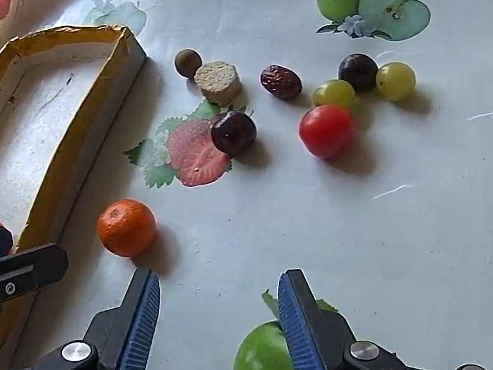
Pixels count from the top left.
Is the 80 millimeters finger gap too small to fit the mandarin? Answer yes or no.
no
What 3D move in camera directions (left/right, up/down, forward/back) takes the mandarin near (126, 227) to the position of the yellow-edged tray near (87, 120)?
44 millimeters to the left, then 72 millimeters up, then 56 millimeters forward
